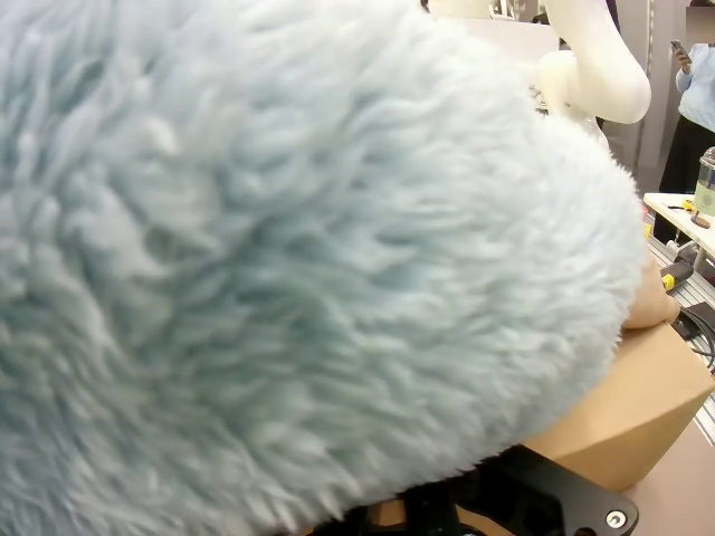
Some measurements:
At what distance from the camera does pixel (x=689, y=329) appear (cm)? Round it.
Approx. 51 centimeters.
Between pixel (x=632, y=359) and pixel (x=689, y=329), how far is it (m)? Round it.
Approx. 0.53 meters.
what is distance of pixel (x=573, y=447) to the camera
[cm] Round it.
Approx. 14 centimeters.
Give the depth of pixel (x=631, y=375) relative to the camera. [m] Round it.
Approx. 0.17 meters.
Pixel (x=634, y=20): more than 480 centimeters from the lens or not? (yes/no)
No.
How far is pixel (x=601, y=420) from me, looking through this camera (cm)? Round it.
Approx. 15 centimeters.
